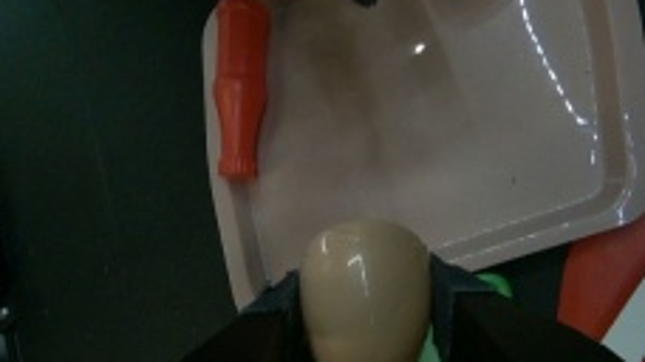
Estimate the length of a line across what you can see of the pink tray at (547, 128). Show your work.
Real span ≈ 21.8 cm
Edge pixels: (208, 118), (644, 49)
Span in pixels = √((644 − 208)² + (118 − 49)²) = 441 px
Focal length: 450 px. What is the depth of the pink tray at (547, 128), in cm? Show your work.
Distance = focal length × real span / span in pixels = 450 × 21.8 / 441 = 22.2 cm
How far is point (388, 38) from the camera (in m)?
0.235
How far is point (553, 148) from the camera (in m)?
0.208
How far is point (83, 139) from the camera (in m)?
0.295
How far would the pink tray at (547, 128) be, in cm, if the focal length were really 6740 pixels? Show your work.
Distance = focal length × real span / span in pixels = 6740 × 21.8 / 441 = 333.2 cm
